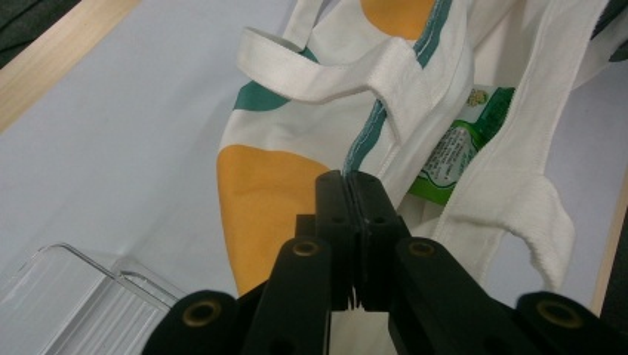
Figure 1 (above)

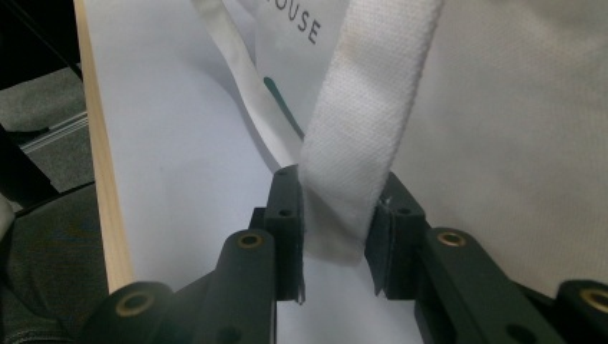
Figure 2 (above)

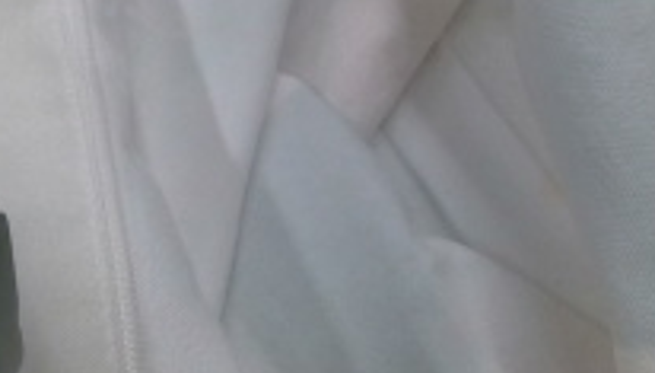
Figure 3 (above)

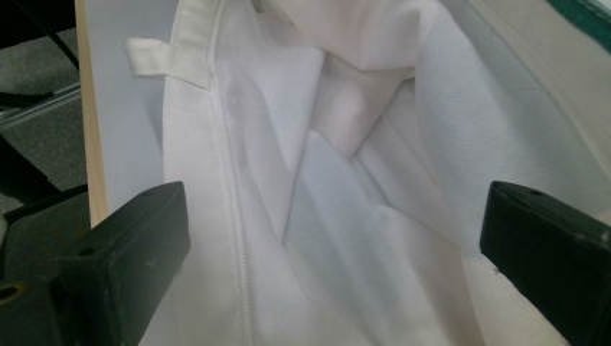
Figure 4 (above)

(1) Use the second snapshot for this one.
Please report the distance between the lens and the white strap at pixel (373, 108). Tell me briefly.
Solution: About 7.7 centimetres from the camera.
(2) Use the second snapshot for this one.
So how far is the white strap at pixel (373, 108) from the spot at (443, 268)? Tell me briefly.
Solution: About 4.0 centimetres, straight-line.
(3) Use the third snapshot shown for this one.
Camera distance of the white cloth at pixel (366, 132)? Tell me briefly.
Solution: About 21.4 centimetres.
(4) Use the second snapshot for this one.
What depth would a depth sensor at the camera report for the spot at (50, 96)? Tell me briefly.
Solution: It's roughly 137.1 centimetres from the lens.
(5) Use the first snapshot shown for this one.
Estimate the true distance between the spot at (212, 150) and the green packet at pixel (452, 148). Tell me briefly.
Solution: 19.6 centimetres
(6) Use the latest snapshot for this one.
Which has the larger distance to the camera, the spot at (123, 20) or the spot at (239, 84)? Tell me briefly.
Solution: The spot at (123, 20) is deeper.
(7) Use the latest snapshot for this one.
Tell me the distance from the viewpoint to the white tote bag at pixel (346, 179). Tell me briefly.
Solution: 19.6 centimetres, roughly.
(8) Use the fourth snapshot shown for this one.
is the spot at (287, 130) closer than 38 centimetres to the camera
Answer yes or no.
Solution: yes
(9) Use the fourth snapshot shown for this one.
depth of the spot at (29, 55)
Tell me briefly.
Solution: Around 134.0 centimetres.
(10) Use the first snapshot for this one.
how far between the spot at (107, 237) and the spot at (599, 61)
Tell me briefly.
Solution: Best guess: 40.2 centimetres.
